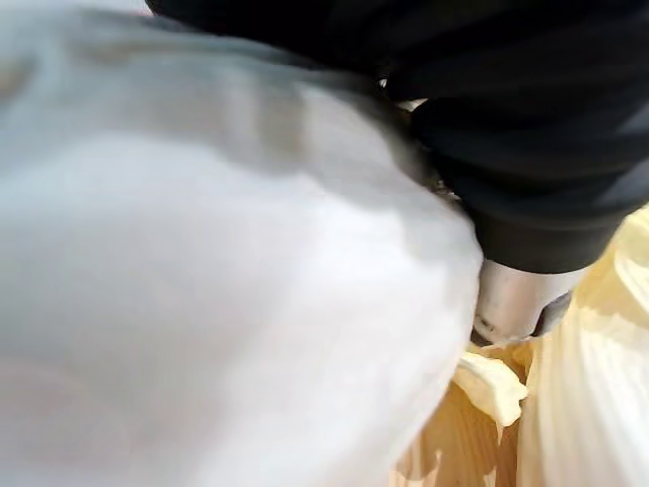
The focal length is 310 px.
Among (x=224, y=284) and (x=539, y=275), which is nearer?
(x=224, y=284)

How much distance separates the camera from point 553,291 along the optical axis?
0.263 feet

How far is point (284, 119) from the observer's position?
0.203ft

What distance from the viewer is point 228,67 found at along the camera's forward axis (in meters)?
0.062

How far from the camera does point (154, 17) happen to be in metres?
0.072

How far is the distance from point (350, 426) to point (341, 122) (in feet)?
0.218

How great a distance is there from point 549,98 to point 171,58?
0.068 meters

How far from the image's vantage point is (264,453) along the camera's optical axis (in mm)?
59

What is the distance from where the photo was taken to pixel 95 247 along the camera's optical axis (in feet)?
0.159

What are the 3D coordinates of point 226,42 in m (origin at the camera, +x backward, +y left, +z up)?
(-0.067, 0.023, 0.046)

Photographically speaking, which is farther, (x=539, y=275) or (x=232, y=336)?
(x=539, y=275)

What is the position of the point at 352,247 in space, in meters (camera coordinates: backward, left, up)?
(-0.061, -0.004, 0.001)

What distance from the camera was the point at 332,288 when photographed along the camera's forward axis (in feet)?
0.194

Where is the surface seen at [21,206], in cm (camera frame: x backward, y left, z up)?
(-4.6, 4.7, 0.7)

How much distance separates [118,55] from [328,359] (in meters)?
0.073

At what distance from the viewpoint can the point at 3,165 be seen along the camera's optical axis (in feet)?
0.153

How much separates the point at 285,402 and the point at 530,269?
0.063 m

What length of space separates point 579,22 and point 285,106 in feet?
0.158

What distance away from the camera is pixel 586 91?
0.149 ft

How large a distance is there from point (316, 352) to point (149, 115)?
54mm
